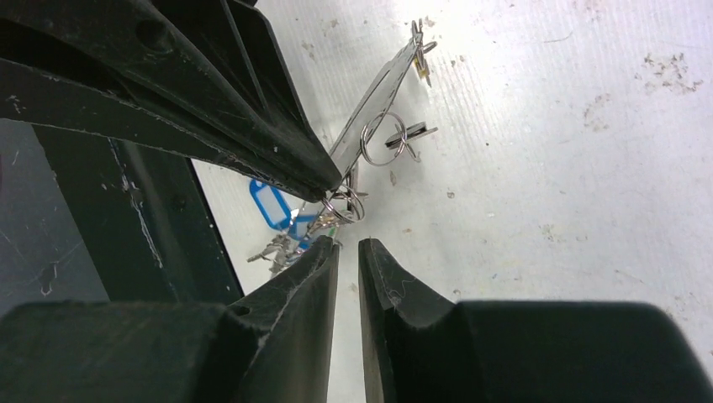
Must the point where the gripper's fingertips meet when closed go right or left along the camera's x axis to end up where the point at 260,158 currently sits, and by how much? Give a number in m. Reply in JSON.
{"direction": "left", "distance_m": 0.030}

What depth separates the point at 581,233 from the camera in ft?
0.859

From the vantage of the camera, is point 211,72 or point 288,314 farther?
point 211,72

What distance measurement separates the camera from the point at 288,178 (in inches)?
5.34

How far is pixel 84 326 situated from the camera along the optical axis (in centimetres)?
3.3

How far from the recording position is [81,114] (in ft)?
0.335

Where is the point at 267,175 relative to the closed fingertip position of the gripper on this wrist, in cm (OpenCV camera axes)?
(-2.8, -2.8, -1.8)

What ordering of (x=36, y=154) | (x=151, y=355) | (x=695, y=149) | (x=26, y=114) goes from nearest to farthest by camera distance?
(x=151, y=355)
(x=26, y=114)
(x=695, y=149)
(x=36, y=154)

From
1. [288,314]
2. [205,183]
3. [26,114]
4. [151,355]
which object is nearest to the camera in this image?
[151,355]

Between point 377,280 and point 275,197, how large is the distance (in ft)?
0.711

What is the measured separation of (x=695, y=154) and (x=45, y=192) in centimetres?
52.6

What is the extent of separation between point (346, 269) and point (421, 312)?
230 millimetres

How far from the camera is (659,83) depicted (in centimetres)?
23.6

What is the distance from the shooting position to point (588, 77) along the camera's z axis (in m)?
0.243

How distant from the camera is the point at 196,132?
0.115 meters

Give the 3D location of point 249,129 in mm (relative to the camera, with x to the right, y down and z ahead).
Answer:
(-34, -23, 119)

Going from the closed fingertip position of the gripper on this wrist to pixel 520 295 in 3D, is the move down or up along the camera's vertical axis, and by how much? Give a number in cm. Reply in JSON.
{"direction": "down", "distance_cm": 5.4}

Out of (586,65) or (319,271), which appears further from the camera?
(586,65)

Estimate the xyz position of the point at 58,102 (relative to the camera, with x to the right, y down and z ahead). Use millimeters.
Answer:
(-80, -27, 97)

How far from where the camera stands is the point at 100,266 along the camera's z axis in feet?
1.121

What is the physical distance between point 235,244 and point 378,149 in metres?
0.147

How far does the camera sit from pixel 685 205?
246mm

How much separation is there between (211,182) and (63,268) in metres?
0.187

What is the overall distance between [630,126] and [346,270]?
227 millimetres

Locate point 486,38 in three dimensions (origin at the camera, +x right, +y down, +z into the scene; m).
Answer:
(0.091, -0.112, 0.249)

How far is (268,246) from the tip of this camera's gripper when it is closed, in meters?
0.174

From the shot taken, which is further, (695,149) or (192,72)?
(695,149)
